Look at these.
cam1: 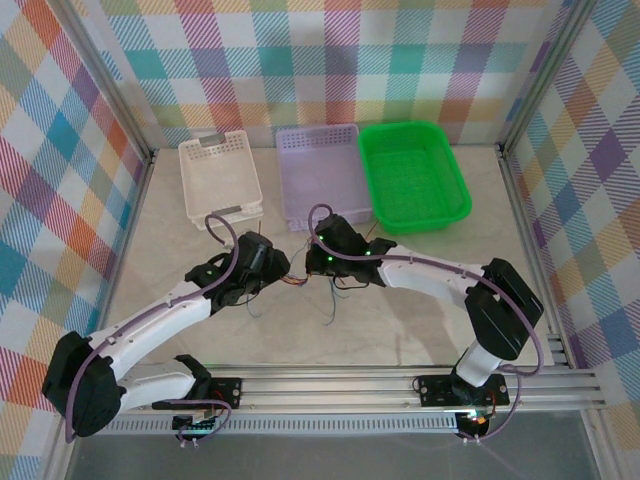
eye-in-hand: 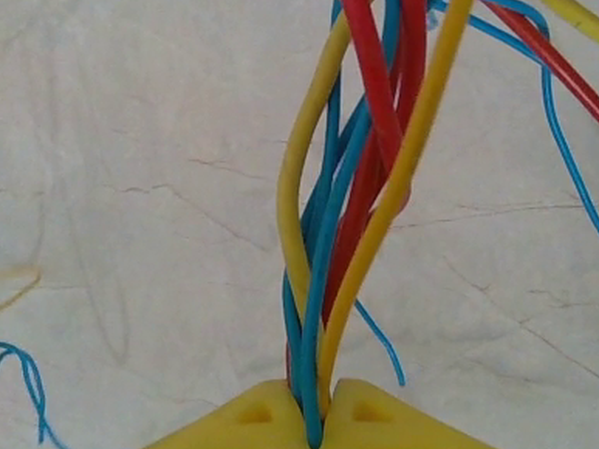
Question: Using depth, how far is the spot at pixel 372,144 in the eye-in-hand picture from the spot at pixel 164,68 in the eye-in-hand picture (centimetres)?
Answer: about 20.5 cm

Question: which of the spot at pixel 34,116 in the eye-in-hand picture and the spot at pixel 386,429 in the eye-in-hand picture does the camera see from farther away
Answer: the spot at pixel 34,116 in the eye-in-hand picture

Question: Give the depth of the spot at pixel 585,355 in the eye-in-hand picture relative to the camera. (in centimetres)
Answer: about 17.3 cm

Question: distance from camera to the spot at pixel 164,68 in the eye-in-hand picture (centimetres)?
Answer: about 26.4 cm

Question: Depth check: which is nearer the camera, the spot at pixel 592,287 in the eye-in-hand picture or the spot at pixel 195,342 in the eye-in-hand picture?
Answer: the spot at pixel 592,287 in the eye-in-hand picture

